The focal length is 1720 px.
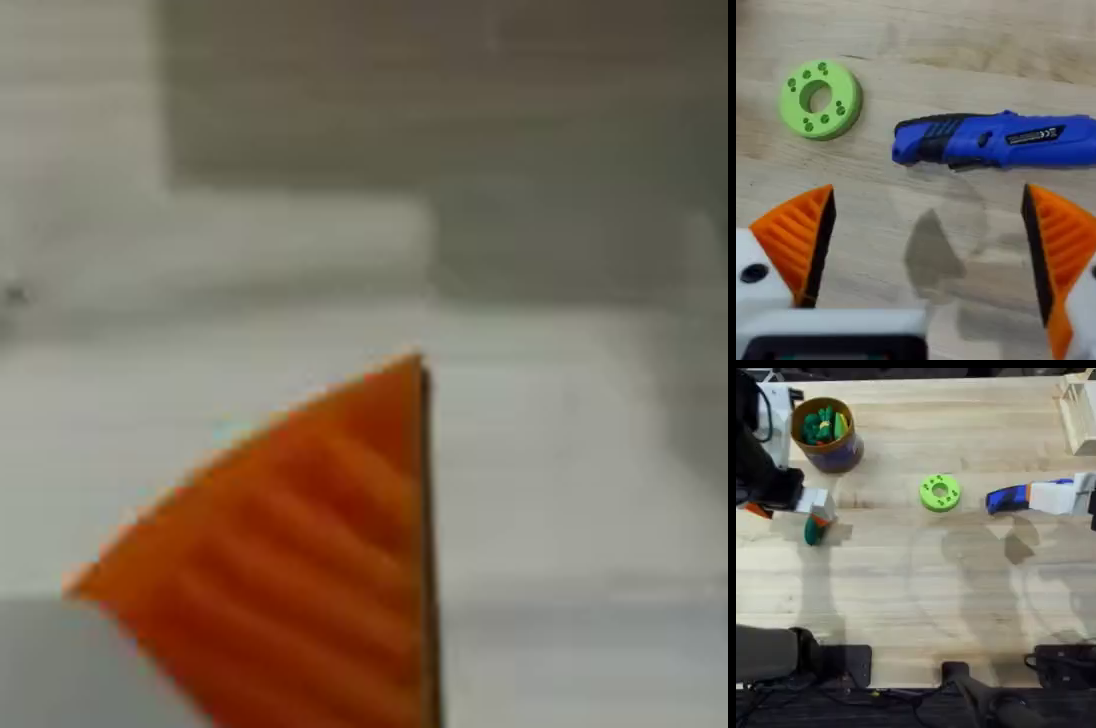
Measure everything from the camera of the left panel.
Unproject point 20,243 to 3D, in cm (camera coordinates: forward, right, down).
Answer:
(25.5, -5.0, -1.7)

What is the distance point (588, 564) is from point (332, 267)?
0.210 feet

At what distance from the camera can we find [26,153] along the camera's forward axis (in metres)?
0.249

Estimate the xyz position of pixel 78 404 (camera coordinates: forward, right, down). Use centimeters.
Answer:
(26.6, -4.4, 0.6)

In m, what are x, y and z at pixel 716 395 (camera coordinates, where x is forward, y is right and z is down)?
(0.257, 0.053, 0.005)

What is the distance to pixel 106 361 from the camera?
263mm

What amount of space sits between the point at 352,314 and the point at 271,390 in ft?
0.059

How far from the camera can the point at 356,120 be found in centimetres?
24.3

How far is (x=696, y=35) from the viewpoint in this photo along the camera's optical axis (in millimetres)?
233

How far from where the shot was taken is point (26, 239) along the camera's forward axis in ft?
0.836

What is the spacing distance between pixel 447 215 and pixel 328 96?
24 mm

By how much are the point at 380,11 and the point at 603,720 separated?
0.124 metres

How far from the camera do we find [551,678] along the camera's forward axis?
0.281 meters

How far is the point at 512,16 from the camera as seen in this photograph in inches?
9.23

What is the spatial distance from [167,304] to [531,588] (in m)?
0.073

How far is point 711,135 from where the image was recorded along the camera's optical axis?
239mm

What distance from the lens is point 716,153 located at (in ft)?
0.787
